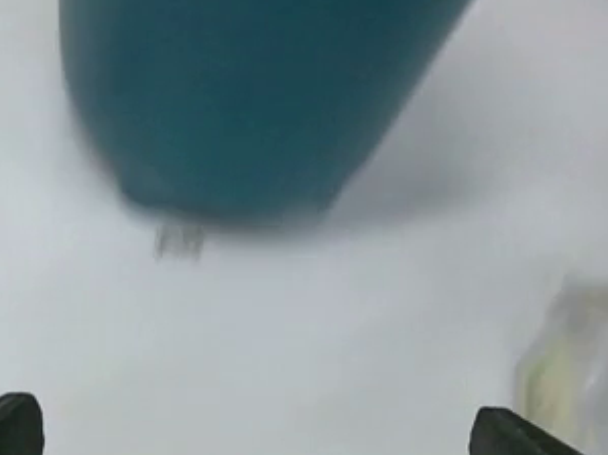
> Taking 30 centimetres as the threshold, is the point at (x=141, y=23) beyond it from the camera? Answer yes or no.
Yes
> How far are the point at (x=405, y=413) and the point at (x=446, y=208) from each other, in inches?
About 6.6 inches.
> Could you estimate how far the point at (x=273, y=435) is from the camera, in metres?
Roughly 0.423 metres from the viewpoint.
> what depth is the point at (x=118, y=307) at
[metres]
That's 0.440 metres.
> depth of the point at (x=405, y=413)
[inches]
Depth: 17.9 inches.
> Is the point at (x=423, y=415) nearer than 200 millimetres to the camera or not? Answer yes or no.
No
